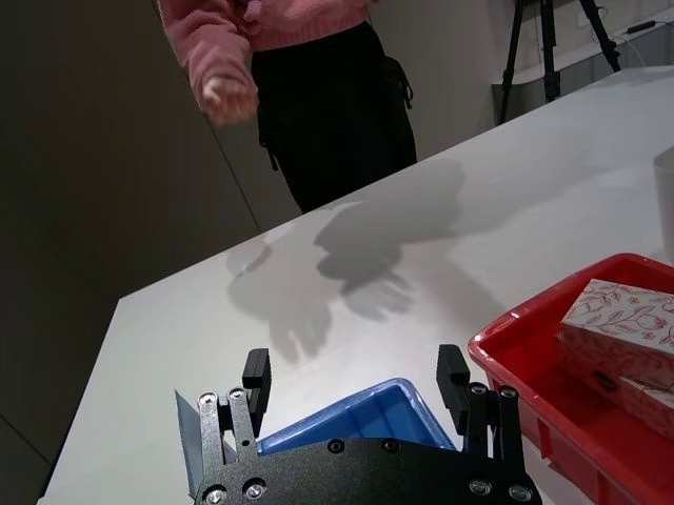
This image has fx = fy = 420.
**Question:** Does the spot at pixel (492, 464) fall at a range of less than 0.07 m from the camera?
Options: Yes | No
**Answer:** No

**Question:** So how far is the spot at pixel (32, 342) from the spot at pixel (112, 422)?
Options: 1.313 m | 0.740 m
**Answer:** 1.313 m

**Question:** From this vantage point, how far off is the spot at pixel (112, 422)?
Options: 0.072 m | 0.269 m | 0.522 m | 0.139 m
**Answer:** 0.522 m

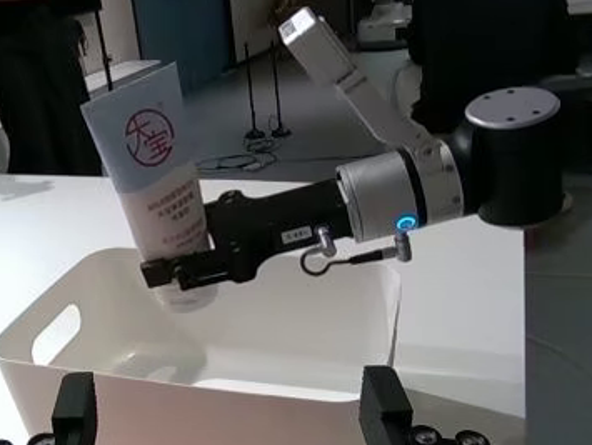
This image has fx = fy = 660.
**Question:** Does the spot at pixel (447, 422) fall at a range of less than 1 m from the camera?
Options: No | Yes
**Answer:** Yes

**Question:** So how far is the spot at pixel (357, 287) from the spot at pixel (534, 119)?
Options: 0.158 m | 0.221 m
**Answer:** 0.221 m

**Question:** From this vantage point, how far off is the spot at pixel (112, 164)?
Options: 0.192 m | 0.417 m
**Answer:** 0.417 m

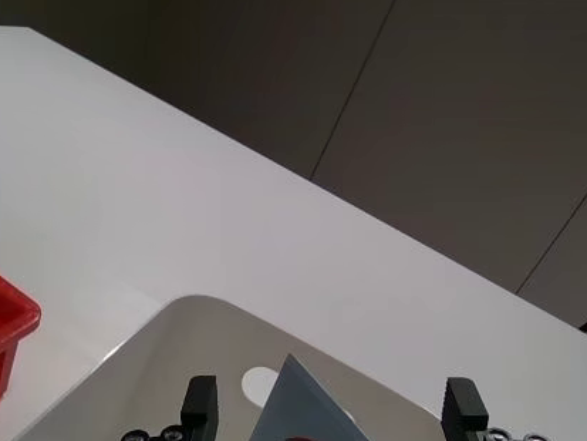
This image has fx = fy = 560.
**Question:** Does the spot at pixel (270, 401) fall at a range of less than 0.4 m from the camera?
Options: No | Yes
**Answer:** Yes

**Question:** So how far is the spot at pixel (485, 86) from the spot at pixel (270, 401)?
Options: 0.962 m | 0.446 m | 4.490 m | 2.079 m
**Answer:** 2.079 m

**Question:** From this vantage point, how far off is the spot at pixel (246, 400)?
Options: 0.357 m | 0.057 m | 0.105 m | 0.193 m
**Answer:** 0.357 m

